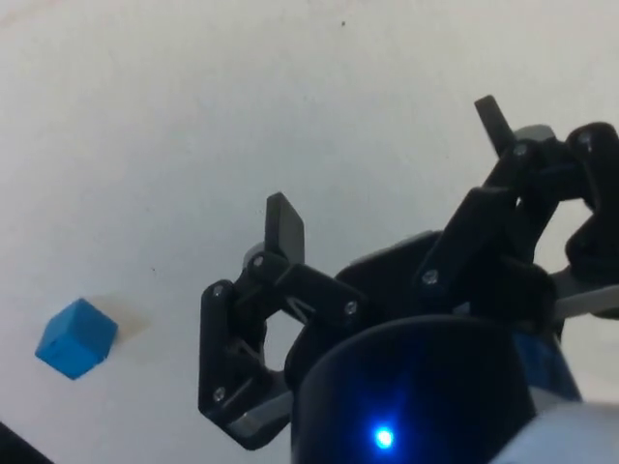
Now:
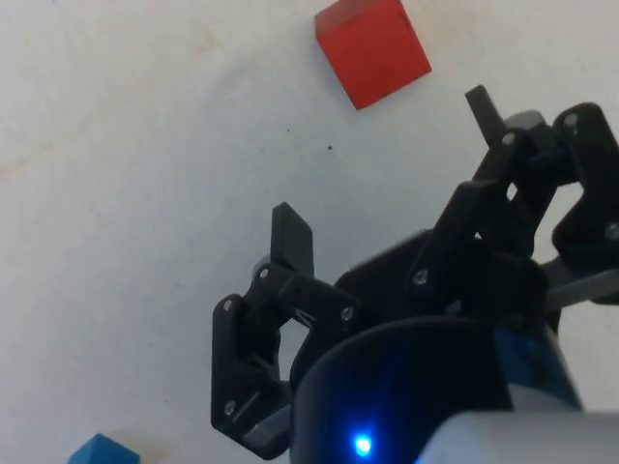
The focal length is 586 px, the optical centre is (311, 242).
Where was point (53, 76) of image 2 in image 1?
out of view
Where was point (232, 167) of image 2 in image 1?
[251, 33]
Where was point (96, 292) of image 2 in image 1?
[103, 148]
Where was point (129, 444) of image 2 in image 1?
[110, 312]
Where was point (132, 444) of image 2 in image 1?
[114, 313]
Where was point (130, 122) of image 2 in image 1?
out of view
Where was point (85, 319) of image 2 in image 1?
[88, 175]
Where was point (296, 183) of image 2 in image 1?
[307, 56]
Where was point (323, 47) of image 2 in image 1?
out of view
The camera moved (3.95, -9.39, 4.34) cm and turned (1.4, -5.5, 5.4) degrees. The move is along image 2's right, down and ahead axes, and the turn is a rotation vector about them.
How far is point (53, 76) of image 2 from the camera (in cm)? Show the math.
Match in image 1: out of view, so can't triangulate
Depth by eye ~ 38.5 cm
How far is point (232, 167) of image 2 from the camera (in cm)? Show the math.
Match in image 1: (251, 33)
Lens distortion: small
With the camera's turn undone = (251, 33) rotated by (-1.4, 5.5, -5.4) degrees = (289, 54)
Parallax in y = 54 - 167 = -113 px
Pixels from centre = 54 - 242 = -188 px
Depth = (focal length * move down - pixels from centre * move ahead) / parallax = (586 * (-9.39) - (-188) * 4.34) / (-113) = (-5502.54 - (-815.92)) / (-113) = -4686.62 / (-113) = 41.5 cm
